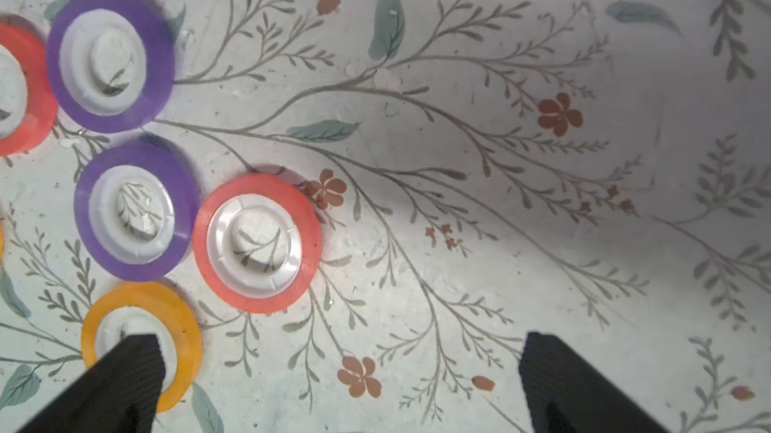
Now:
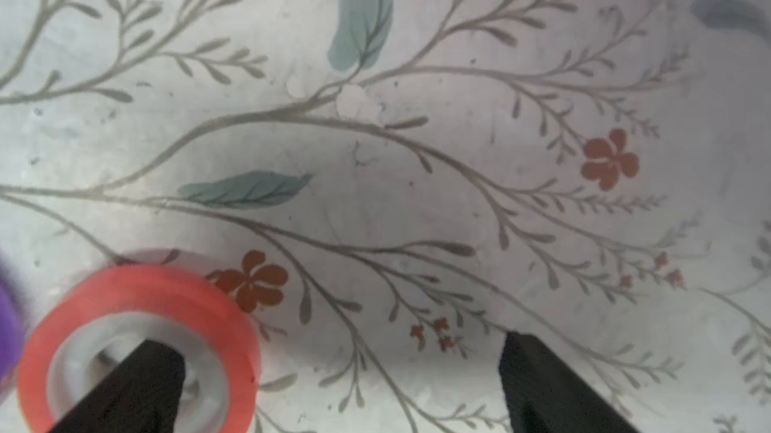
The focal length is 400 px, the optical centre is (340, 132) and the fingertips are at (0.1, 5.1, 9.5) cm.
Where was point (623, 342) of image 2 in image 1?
[591, 257]
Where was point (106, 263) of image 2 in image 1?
[246, 172]
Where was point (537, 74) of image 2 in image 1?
[499, 58]
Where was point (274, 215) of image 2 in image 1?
[338, 146]
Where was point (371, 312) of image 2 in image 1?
[398, 216]
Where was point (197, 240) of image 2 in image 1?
[295, 161]
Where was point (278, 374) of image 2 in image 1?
[340, 254]
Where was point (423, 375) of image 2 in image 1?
[436, 266]
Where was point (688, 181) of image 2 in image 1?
[625, 130]
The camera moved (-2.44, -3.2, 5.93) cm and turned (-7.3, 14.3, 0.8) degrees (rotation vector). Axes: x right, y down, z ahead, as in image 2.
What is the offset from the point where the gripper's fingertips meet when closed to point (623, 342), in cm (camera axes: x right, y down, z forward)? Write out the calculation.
Match in image 1: (591, 257)
Lens distortion: small
Corrected for the turn = (591, 257) rotated by (7.3, -14.3, -0.8) degrees = (465, 190)
Disparity in x = 465 - 623 = -158 px
Pixels from centre = 465 - 340 = 125 px
Depth = (focal length × move right - pixels from centre × move ahead) / disparity = (400 × (-2.44) - 125 × 5.93) / (-158) = (-976 - 741.25) / (-158) = -1717.25 / (-158) = 10.9 cm
Right of the camera ≈ 7.7 cm
Down from the camera ≈ 5.4 cm
Offset = (right, down, depth) - fingertips = (7.7, 5.4, 10.9) - (0.1, 5.1, 9.5) = (7.6, 0.3, 1.4) cm
If I closed now, would that point be between the fingertips? no
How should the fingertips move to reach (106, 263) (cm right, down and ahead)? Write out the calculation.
Match in image 1: (246, 172)
Lens distortion: small
Corrected for the turn = (246, 172) rotated by (7.3, -14.3, -0.8) degrees = (133, 124)
Disparity in y = 124 - 263 = -139 px
Pixels from centre = 124 - 132 = -8 px
Depth = (focal length × move down - pixels from centre × move ahead) / disparity = (400 × (-3.2) - (-8) × 5.93) / (-139) = (-1280 - (-47.44)) / (-139) = -1232.56 / (-139) = 8.9 cm
Right of the camera ≈ -5.2 cm
Down from the camera ≈ 2.7 cm
Offset = (right, down, depth) - fingertips = (-5.2, 2.7, 8.9) - (0.1, 5.1, 9.5) = (-5.3, -2.4, -0.6) cm
If I closed now, would that point be between the fingertips? no
